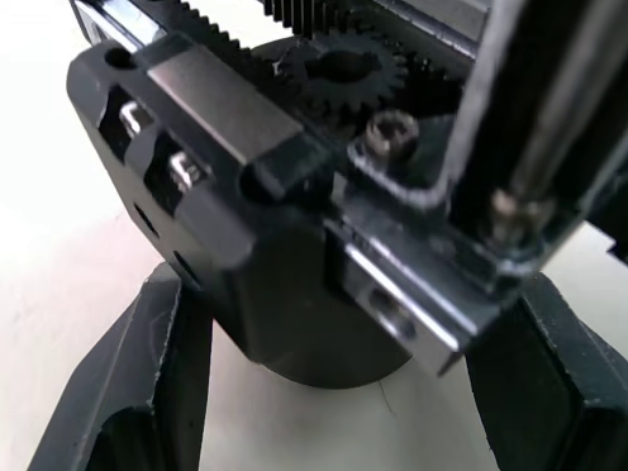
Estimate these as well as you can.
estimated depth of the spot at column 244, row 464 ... 0.089 m
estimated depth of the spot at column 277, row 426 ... 0.094 m
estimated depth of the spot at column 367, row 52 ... 0.063 m
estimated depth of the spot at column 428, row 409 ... 0.095 m
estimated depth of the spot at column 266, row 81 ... 0.060 m
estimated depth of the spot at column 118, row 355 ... 0.064 m
